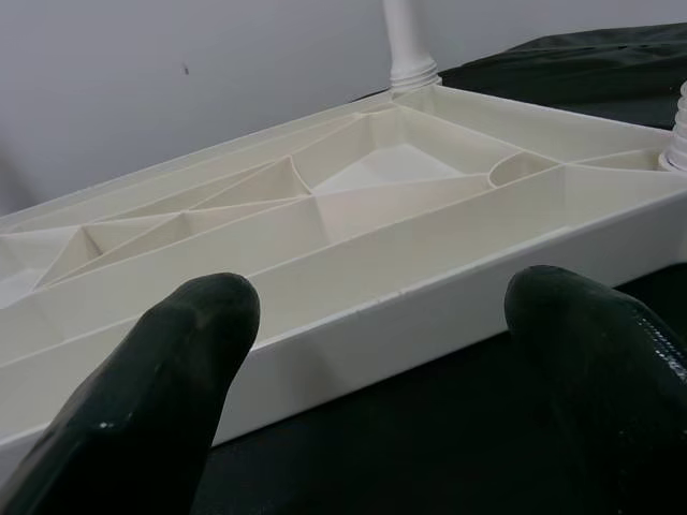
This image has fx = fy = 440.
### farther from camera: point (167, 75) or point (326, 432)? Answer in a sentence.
Point (167, 75) is further.

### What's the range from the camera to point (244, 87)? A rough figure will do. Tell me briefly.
About 56cm.

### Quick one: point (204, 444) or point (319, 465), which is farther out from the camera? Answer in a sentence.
Point (319, 465), it's more distant.

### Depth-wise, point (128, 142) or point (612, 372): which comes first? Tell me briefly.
Should be point (612, 372).

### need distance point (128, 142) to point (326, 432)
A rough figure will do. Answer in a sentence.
I get 53cm.

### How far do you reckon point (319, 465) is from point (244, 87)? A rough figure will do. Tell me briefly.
53cm

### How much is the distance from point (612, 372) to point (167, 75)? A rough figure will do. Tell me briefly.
59cm

